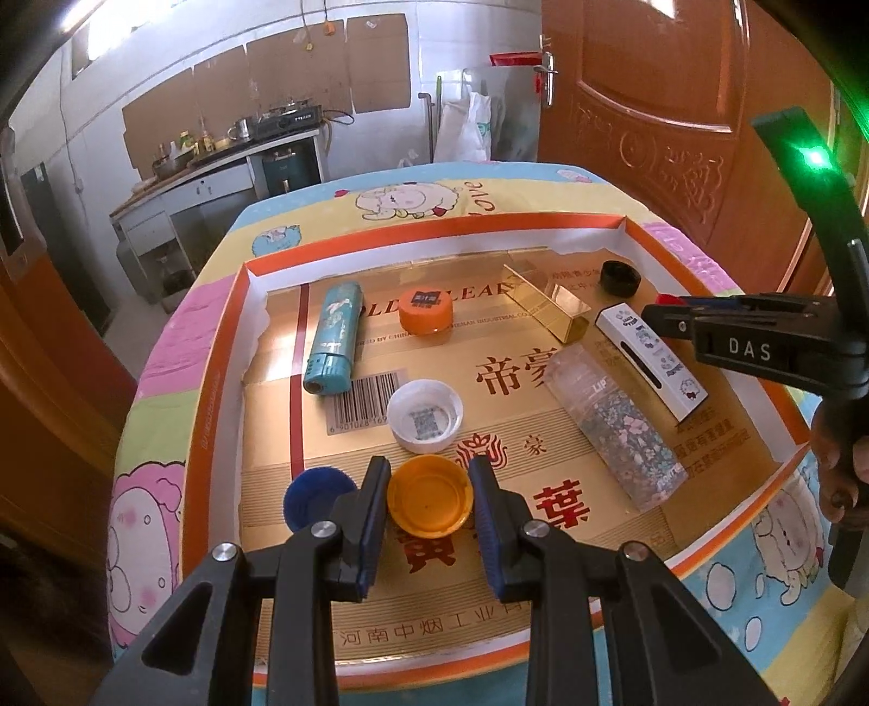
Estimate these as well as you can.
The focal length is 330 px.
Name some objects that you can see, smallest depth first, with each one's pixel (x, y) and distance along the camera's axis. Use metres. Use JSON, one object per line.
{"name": "blue bottle cap", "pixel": [309, 499], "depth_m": 0.112}
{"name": "white bottle cap", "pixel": [424, 416], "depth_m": 0.134}
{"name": "white rectangular box", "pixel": [673, 382], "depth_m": 0.139}
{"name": "blue bottle cap", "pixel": [326, 374], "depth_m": 0.145}
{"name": "teal lighter", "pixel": [328, 370], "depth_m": 0.146}
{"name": "gold box", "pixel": [561, 311], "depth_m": 0.162}
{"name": "orange bottle cap", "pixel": [422, 311], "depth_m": 0.170}
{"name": "black bottle cap", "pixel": [618, 278], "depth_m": 0.195}
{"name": "black gas stove", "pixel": [294, 117], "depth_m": 1.017}
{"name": "white plastic bag", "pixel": [464, 133], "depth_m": 1.082}

